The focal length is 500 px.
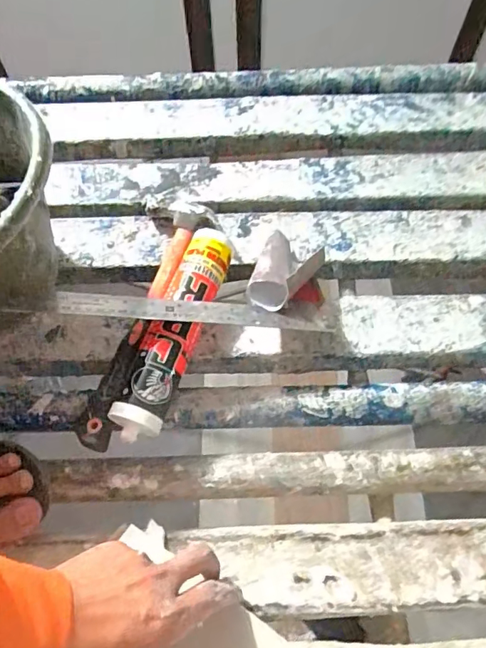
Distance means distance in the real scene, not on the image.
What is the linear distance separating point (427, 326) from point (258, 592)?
30.6 cm

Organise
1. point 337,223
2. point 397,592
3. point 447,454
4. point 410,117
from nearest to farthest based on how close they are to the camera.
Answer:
point 397,592 → point 447,454 → point 337,223 → point 410,117

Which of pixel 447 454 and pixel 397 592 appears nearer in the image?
pixel 397 592

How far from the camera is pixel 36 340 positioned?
52.8 cm

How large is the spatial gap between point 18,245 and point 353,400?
33.9 centimetres

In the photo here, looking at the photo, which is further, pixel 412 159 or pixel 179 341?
pixel 412 159

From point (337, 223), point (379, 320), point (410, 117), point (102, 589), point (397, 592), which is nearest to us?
point (102, 589)

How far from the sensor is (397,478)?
1.534 ft

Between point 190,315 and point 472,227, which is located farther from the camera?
point 472,227

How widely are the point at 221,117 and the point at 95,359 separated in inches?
14.07

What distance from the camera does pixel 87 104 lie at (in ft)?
2.23

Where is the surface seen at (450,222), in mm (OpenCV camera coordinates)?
(239, -117, 574)

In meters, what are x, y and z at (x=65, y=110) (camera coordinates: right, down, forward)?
(-0.242, -0.292, 0.683)

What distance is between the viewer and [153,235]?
0.59 meters

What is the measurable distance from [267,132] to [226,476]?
0.43 meters

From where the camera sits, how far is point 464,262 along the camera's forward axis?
556 millimetres

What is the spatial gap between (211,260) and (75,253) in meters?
0.18

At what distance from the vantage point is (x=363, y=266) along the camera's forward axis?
1.853ft

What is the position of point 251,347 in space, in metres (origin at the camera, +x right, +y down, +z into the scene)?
(0.008, 0.025, 0.516)

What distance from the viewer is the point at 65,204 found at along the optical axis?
2.015 feet

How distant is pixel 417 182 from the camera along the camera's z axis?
0.60 m

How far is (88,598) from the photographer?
0.33m

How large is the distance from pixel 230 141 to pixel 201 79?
12.0 cm
